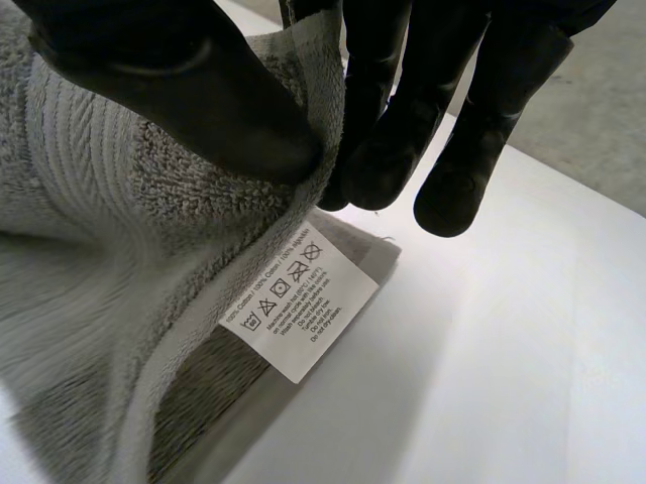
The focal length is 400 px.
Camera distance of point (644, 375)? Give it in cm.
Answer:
Estimated at 29.6 centimeters.
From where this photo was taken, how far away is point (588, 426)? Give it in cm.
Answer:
24.0 centimeters.
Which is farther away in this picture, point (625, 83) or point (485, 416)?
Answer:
Point (625, 83), I'd say.
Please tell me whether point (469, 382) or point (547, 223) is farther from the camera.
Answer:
Point (547, 223) is further.
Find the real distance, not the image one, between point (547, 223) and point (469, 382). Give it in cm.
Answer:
27.9 centimeters or so.
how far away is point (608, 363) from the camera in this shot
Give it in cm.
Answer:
Close to 28.9 centimeters.
